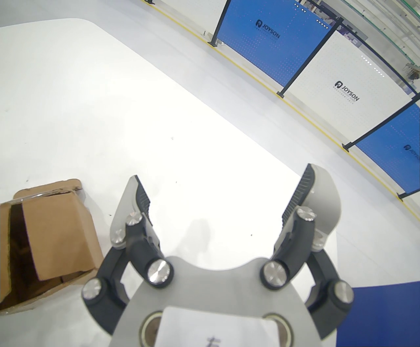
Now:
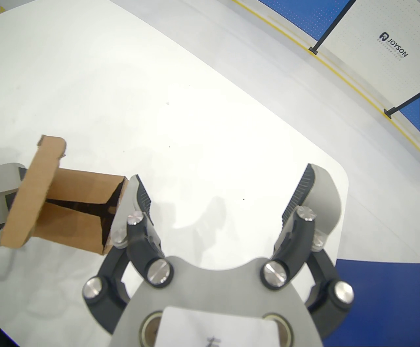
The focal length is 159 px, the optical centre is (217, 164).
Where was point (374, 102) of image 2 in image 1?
[333, 138]
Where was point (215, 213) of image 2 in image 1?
[228, 251]
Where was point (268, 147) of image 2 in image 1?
[266, 181]
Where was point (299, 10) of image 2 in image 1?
[268, 61]
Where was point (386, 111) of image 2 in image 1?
[343, 145]
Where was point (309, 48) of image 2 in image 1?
[277, 93]
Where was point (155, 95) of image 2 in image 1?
[161, 130]
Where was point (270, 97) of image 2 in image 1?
[247, 132]
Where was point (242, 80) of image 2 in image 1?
[222, 116]
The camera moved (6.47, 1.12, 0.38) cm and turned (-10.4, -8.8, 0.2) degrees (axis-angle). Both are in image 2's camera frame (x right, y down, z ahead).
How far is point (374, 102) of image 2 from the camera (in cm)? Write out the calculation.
Match in image 1: (333, 138)
Lens distortion: too large to triangulate
Depth by eye: about 233.6 cm
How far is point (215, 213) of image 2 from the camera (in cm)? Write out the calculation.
Match in image 1: (228, 251)
Lens distortion: small
Corrected for the turn = (228, 251) rotated by (10.4, 8.8, -0.2) degrees = (251, 218)
Disparity in x = 251 - 215 = 36 px
Pixels from centre = 251 - 217 = 34 px
Depth = (focal length * move right - pixels from centre * move ahead) / disparity = (159 * 6.47 - 34 * 0.38) / 36 = (1028.73 - 12.92) / 36 = 1015.81 / 36 = 28.2 cm
